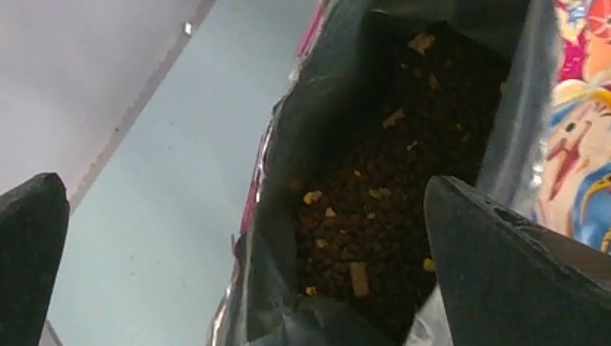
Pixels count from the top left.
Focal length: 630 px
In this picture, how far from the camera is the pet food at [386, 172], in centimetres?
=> 39.1cm
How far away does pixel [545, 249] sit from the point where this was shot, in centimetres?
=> 10.1cm
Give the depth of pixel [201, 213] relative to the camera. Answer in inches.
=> 24.3in
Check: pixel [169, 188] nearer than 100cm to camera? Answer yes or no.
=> Yes
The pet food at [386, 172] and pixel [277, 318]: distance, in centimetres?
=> 14.3cm
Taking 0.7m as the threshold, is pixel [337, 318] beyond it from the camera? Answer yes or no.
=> No
